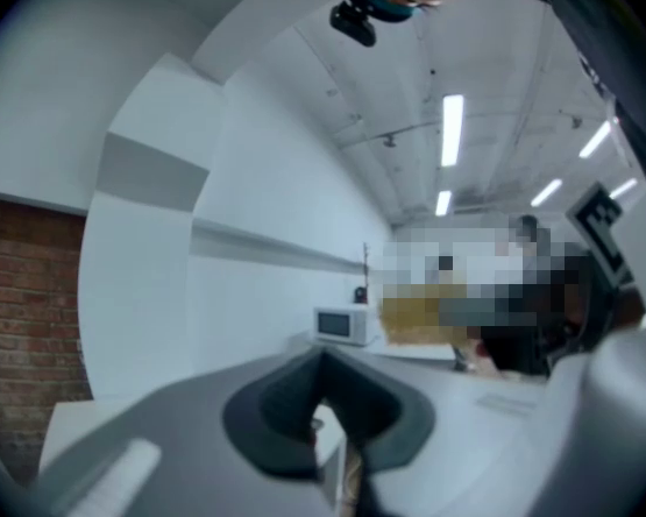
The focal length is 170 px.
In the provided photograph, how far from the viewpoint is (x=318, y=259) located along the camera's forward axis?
5.835 feet

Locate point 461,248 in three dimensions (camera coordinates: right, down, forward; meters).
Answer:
(3.545, -0.258, 3.837)

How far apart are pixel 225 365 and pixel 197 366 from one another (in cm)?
16.7

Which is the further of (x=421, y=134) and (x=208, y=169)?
(x=421, y=134)

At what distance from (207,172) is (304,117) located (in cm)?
153.2

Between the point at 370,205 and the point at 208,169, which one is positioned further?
the point at 370,205

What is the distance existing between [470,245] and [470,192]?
1.312m

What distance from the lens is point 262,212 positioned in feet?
3.291

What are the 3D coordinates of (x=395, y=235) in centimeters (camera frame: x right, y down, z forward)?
(215.5, -68.1, 501.8)

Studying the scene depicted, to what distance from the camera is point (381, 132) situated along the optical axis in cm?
206.1

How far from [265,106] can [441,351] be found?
2077 millimetres

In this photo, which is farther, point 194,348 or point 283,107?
point 283,107

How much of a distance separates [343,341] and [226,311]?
777 millimetres

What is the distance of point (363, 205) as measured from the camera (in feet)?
9.377

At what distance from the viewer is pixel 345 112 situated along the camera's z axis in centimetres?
168.7

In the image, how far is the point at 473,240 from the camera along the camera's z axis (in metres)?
3.797

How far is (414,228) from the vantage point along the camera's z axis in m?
4.744

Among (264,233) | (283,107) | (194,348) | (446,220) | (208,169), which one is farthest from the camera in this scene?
(446,220)

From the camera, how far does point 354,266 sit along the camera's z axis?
2614mm

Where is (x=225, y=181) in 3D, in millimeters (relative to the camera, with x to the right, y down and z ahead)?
(-501, -400, 791)

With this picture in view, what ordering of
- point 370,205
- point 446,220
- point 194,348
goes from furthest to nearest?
1. point 446,220
2. point 370,205
3. point 194,348

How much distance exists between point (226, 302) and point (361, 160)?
2.748m

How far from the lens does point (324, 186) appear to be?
5.601ft
